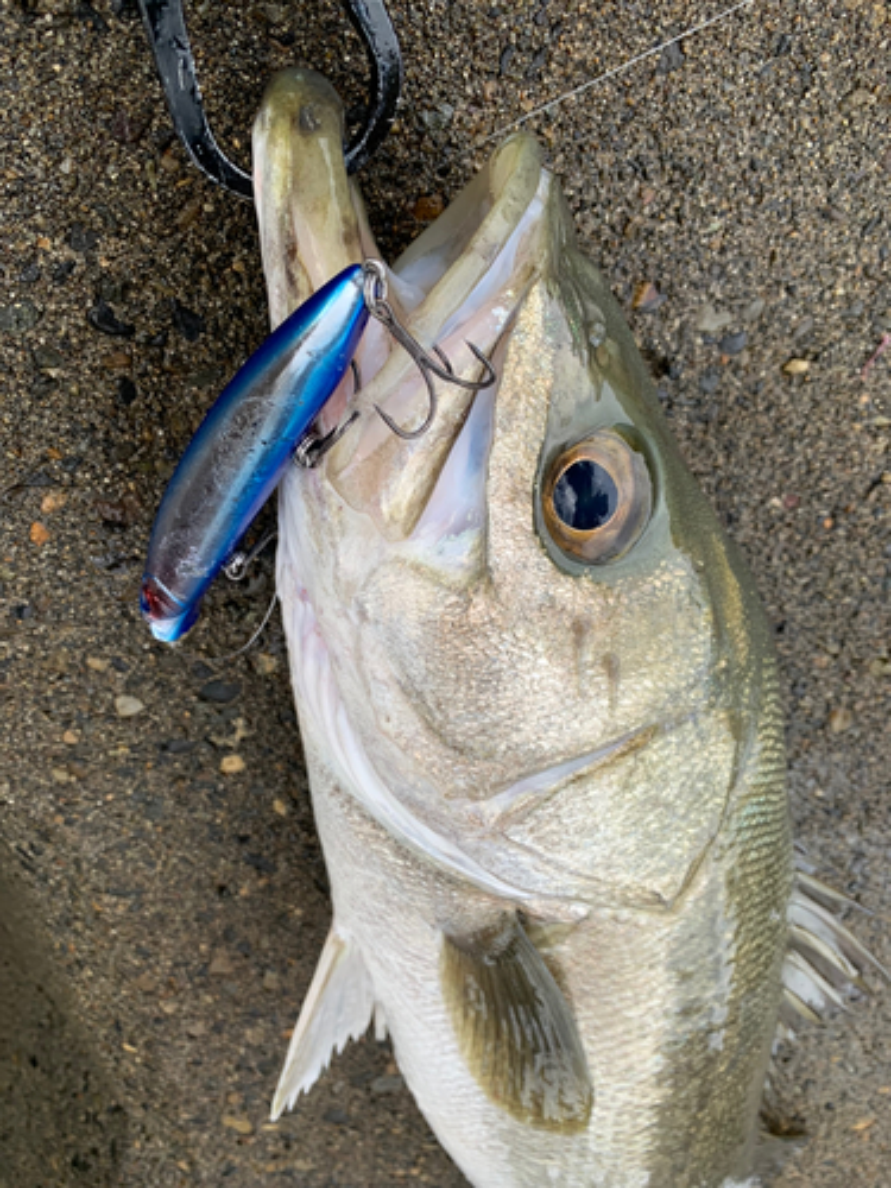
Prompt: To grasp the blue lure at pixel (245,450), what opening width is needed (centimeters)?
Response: 1.8

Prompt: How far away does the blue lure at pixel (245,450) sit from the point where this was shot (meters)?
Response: 0.217

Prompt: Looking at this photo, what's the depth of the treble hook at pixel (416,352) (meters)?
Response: 0.206

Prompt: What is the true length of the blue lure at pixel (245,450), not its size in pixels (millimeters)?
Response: 80

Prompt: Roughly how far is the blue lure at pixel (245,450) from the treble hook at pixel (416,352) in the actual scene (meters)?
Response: 0.038

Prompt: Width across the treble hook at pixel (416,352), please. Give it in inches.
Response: 0.8

